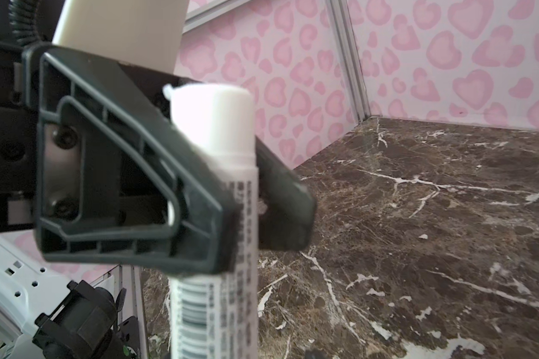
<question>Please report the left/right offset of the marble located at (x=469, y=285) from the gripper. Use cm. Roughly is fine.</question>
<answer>Just about 26 centimeters to the right.</answer>
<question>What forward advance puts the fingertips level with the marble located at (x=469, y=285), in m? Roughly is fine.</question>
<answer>Looks like 0.17 meters.</answer>
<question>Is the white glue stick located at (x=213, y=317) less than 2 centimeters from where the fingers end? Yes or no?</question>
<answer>No</answer>
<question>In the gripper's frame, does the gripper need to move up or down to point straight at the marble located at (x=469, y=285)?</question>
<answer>It's down.</answer>
